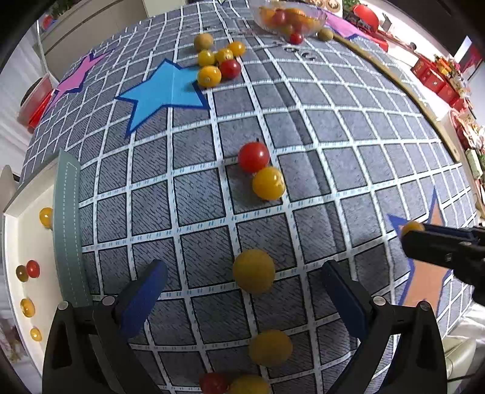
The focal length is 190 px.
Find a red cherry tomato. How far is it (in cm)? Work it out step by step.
Location: (253, 156)
Opposite edges: (239, 165), (267, 147)
Apparent size = sqrt((267 - 239)^2 + (165 - 147)^2) = 33 px
Real size ≈ 2.2 cm
Distance from the camera = focal length * real size / apparent size = 190 * 2.2 / 33 = 12.7 cm
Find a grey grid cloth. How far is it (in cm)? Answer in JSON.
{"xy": [357, 155], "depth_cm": 13.8}
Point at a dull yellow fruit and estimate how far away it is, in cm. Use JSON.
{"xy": [272, 348], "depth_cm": 8.6}
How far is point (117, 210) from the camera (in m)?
0.127
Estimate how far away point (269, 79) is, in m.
0.160
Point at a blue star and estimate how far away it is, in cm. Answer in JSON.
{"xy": [172, 85], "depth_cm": 16.1}
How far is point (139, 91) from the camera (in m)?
0.162
